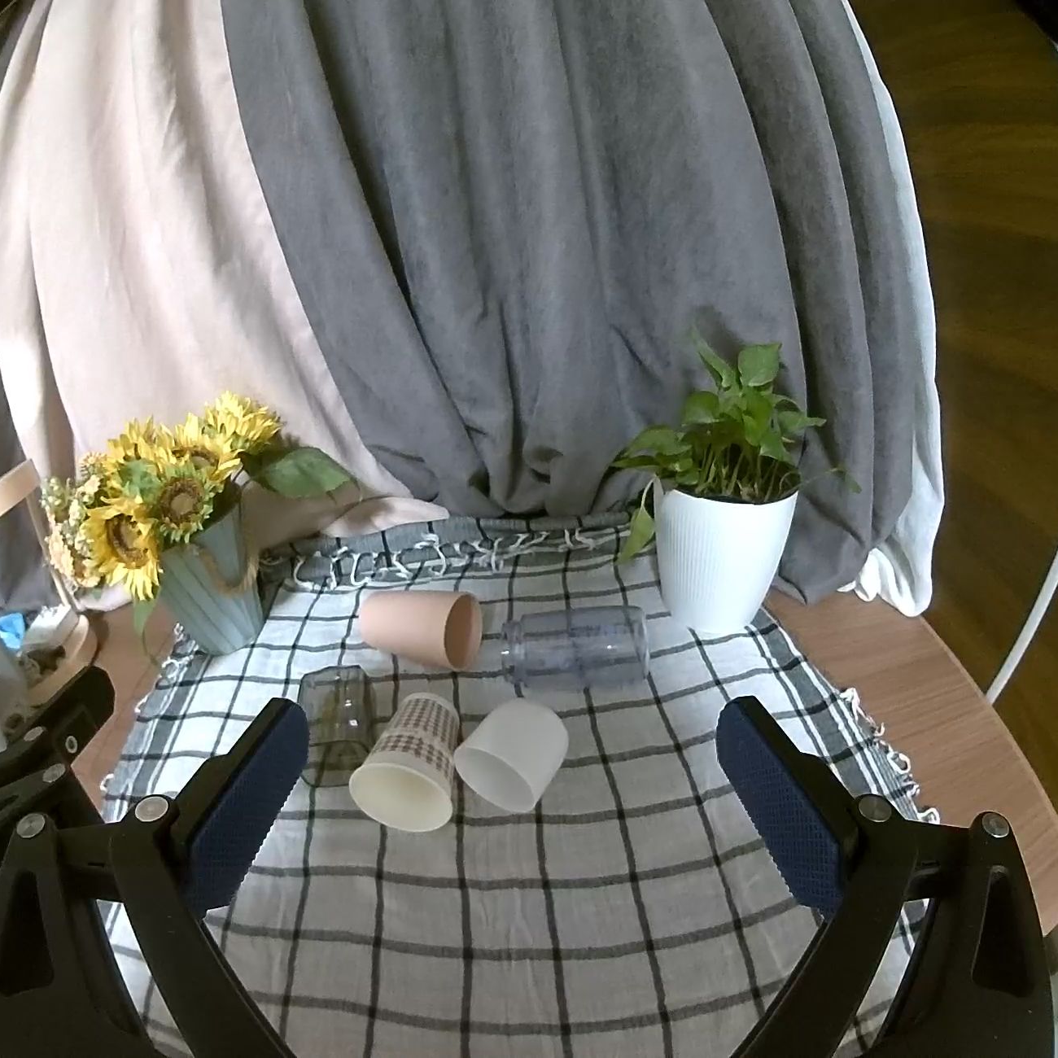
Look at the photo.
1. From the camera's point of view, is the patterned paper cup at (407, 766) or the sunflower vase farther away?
The sunflower vase
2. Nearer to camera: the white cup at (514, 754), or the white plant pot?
The white cup
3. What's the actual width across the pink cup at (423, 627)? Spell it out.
Seven centimetres
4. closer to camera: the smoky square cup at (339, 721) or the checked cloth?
The checked cloth
